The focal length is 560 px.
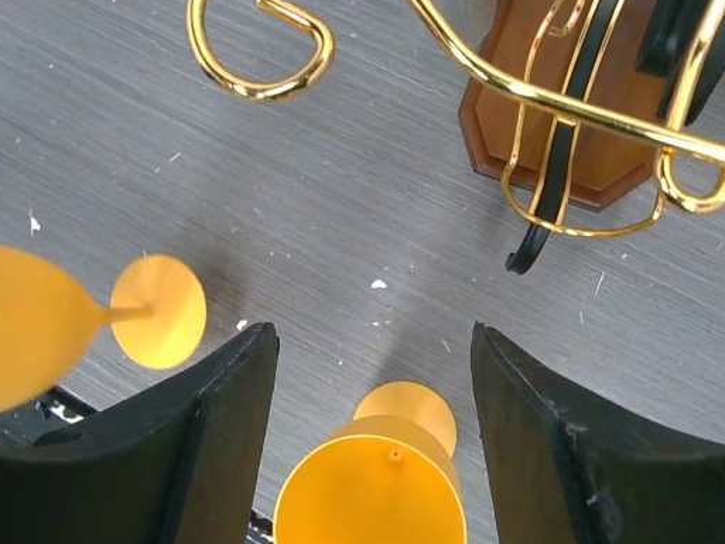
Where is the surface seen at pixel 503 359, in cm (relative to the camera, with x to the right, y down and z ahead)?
(2.9, 1.8, 11.3)

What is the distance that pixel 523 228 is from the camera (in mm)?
385

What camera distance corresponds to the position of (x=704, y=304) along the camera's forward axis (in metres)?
0.36

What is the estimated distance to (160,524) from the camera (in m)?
0.07

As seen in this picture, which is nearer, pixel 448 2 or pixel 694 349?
pixel 694 349

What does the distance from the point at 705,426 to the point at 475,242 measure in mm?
197

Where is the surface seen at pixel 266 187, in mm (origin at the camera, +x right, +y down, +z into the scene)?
(-71, -63, 415)

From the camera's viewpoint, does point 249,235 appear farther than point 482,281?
Yes

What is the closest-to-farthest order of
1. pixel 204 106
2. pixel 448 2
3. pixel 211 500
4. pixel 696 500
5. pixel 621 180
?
pixel 696 500 → pixel 211 500 → pixel 621 180 → pixel 448 2 → pixel 204 106

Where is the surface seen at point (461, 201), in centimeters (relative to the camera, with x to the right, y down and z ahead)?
(7.0, -5.0, 39.2)

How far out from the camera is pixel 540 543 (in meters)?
0.09

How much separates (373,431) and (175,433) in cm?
17.1

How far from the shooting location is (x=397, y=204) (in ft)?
1.31

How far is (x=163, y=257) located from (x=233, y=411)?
27.2 centimetres

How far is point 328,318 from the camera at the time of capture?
1.330 ft

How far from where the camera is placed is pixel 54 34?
0.45m

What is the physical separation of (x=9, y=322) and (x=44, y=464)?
20.7cm

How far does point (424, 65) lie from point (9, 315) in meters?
0.30

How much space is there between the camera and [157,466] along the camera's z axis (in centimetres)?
7.3

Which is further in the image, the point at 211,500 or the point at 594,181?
the point at 594,181

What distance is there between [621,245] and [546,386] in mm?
315

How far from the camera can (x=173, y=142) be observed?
1.404 ft

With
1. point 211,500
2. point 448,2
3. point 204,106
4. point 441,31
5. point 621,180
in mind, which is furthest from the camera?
point 204,106
